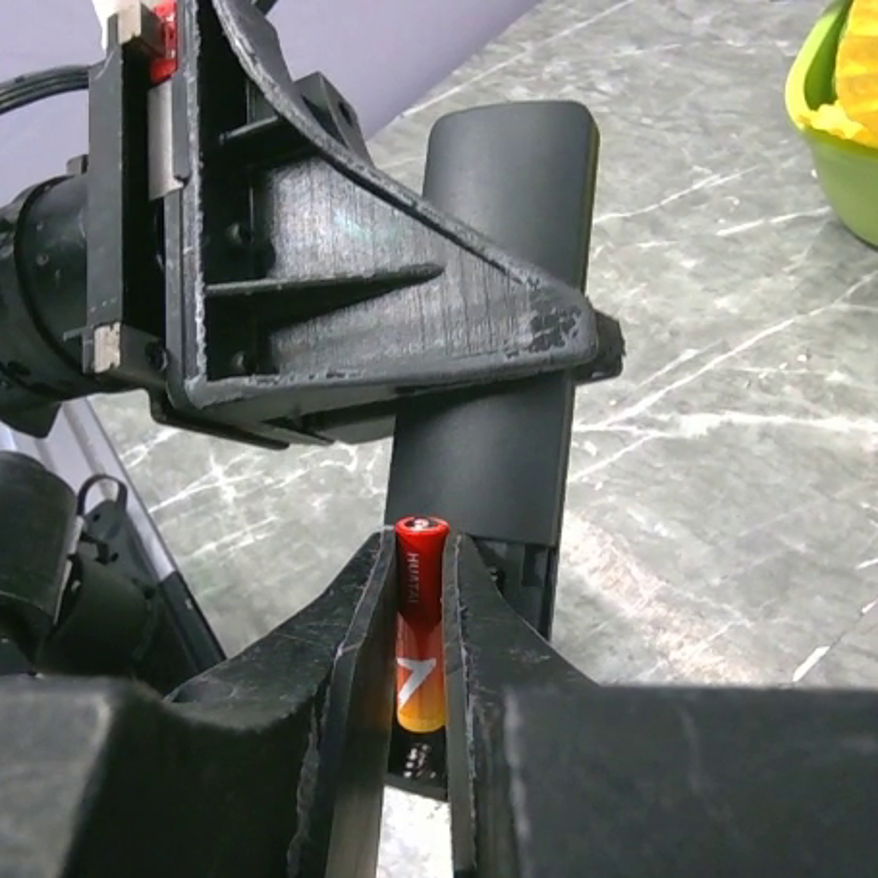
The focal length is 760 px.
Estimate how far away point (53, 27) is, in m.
0.50
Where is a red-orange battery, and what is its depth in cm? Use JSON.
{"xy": [419, 535], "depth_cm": 13.9}
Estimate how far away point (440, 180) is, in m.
0.17
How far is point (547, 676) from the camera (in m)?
0.08
